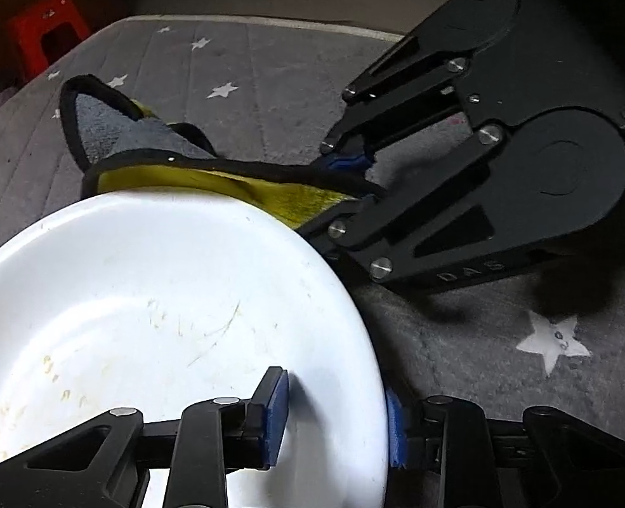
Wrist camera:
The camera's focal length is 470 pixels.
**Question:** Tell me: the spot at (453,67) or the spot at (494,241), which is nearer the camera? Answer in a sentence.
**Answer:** The nearer to the camera, of the spot at (453,67) and the spot at (494,241), is the spot at (494,241).

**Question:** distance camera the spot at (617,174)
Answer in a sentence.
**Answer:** From the lens, the spot at (617,174) is about 10.3 cm away.

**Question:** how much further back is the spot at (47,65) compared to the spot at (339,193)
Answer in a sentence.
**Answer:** From the viewpoint, the spot at (47,65) is farther than the spot at (339,193) by approximately 146.6 cm.

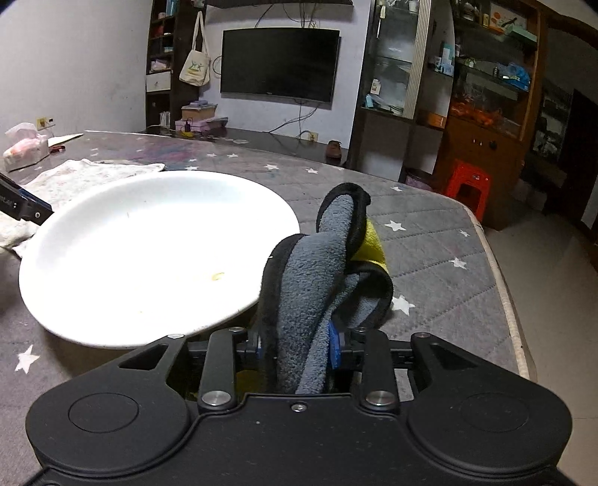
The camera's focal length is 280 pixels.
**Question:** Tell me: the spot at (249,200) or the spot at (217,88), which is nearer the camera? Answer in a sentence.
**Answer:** The nearer to the camera, of the spot at (249,200) and the spot at (217,88), is the spot at (249,200).

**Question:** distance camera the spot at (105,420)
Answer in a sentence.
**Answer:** From the lens, the spot at (105,420) is about 3.9 cm away.

